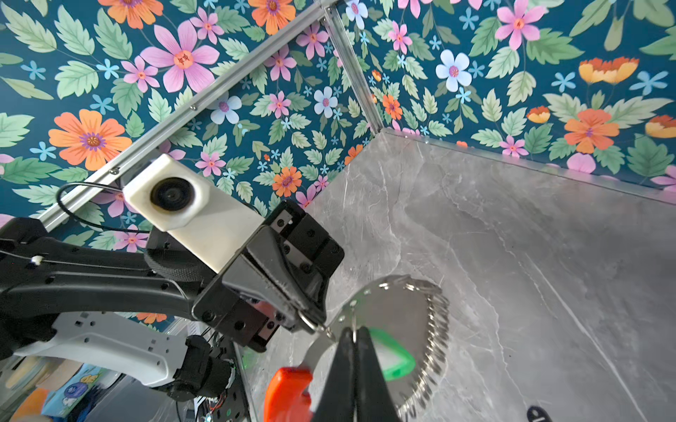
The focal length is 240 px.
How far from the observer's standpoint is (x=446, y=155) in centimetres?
63.5

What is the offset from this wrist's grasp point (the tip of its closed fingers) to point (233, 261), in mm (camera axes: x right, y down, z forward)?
(-80, -13, 65)

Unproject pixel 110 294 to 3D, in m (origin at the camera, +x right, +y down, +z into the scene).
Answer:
(-0.243, 0.085, 0.236)

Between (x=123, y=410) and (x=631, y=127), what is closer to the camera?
(x=631, y=127)

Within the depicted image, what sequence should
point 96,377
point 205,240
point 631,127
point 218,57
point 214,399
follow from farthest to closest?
point 96,377
point 218,57
point 214,399
point 631,127
point 205,240

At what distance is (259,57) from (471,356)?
75.1 cm

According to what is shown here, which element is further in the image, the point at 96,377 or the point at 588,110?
the point at 96,377

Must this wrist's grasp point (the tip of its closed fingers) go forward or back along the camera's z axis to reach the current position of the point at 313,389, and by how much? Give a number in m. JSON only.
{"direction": "back", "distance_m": 0.031}

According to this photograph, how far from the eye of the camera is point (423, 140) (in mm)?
714

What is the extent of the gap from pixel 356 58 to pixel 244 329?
0.773 m

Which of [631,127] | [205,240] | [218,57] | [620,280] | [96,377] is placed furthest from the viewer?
[96,377]

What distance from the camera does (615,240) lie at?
36.2cm

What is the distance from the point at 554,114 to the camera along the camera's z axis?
436 mm

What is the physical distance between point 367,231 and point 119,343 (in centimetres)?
47.2

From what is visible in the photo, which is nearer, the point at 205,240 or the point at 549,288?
the point at 205,240

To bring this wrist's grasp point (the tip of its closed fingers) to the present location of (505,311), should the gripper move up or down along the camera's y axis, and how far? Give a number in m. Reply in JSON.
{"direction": "down", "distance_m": 0.109}

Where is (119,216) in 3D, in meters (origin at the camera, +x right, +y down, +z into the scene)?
(-0.570, 0.030, 0.574)

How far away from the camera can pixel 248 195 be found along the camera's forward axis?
2.420 ft

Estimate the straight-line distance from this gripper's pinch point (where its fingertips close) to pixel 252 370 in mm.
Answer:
547

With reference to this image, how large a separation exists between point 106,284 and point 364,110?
0.790 meters

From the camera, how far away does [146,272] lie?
0.254 m

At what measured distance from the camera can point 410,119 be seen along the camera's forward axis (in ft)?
2.461

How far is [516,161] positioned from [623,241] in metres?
0.229

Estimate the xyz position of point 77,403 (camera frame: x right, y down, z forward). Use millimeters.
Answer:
(-738, 498, 635)

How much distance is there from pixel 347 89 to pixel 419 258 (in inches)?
23.27

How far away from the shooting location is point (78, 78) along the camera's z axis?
0.468m

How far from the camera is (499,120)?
528 millimetres
